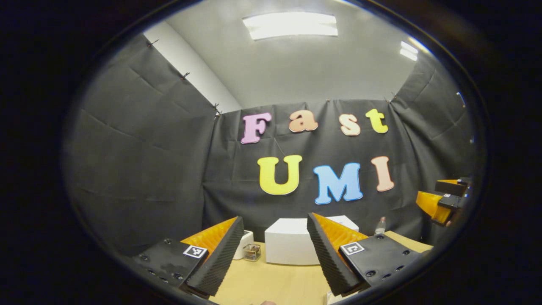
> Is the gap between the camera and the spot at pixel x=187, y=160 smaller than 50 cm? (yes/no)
No.
